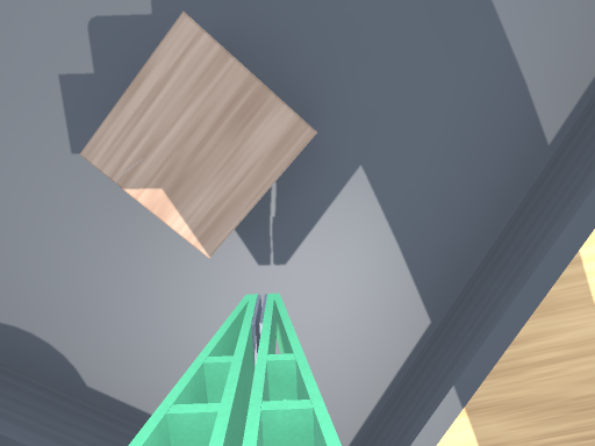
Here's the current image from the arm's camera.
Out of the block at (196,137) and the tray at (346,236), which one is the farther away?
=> The tray.
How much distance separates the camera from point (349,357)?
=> 5.4 in.
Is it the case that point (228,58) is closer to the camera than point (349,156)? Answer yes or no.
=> Yes.
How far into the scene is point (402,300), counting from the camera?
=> 5.2 in.
